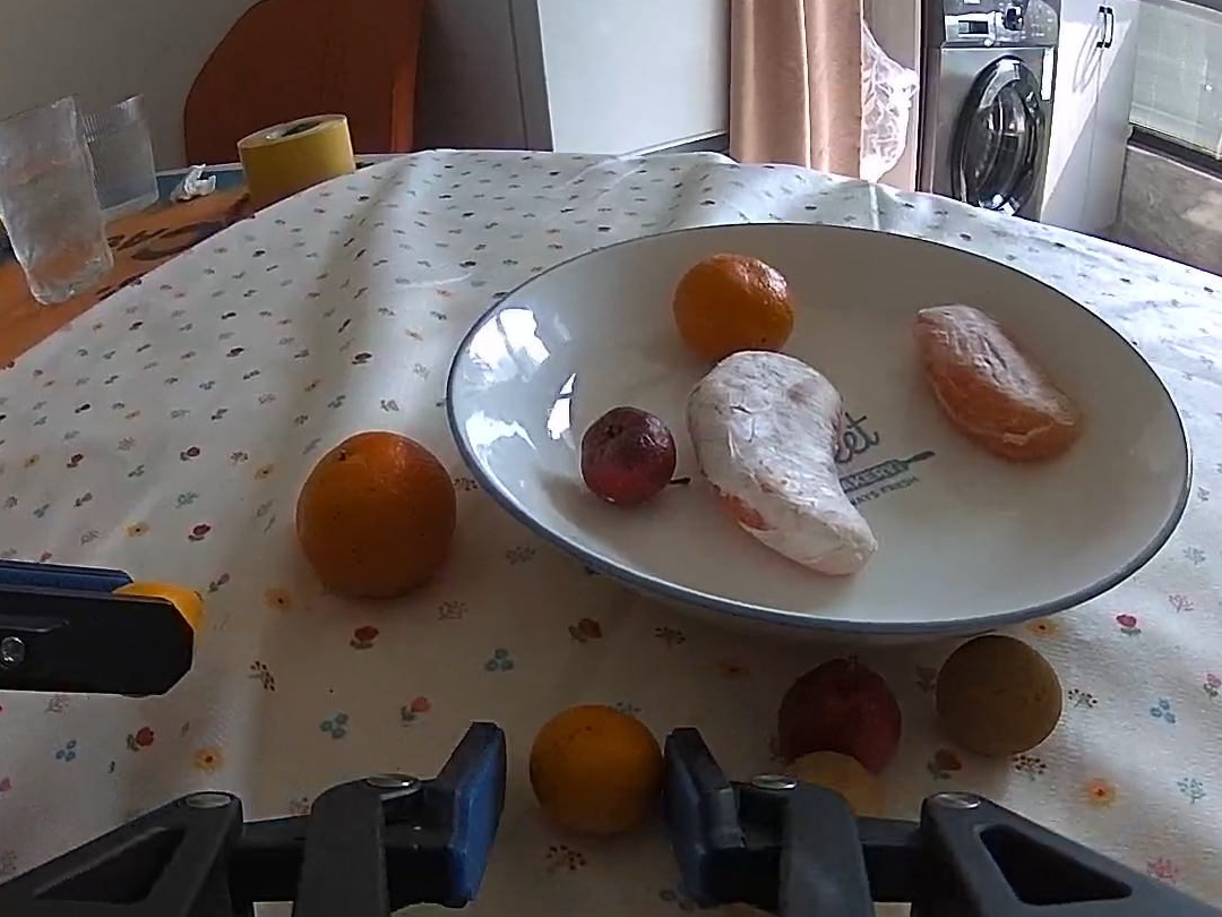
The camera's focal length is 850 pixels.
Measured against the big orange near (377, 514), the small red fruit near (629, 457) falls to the right in the image.
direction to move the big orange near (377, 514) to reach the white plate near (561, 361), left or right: right
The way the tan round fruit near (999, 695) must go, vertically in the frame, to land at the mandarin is up.
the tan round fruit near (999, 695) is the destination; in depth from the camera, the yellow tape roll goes closer
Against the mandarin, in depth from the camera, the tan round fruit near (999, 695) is closer.
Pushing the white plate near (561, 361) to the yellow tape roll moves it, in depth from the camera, farther
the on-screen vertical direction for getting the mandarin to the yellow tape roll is up
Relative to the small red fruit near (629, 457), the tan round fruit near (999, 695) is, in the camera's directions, 74 millimetres right, 54 millimetres down and 60 millimetres back.
